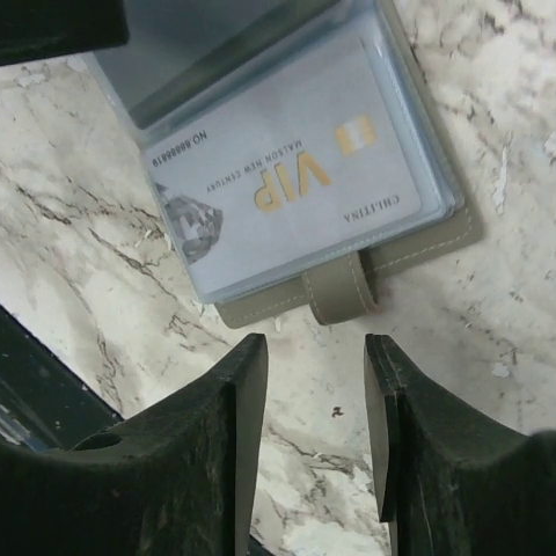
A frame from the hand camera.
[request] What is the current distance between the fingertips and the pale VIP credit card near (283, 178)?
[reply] 5.2 centimetres, roughly.
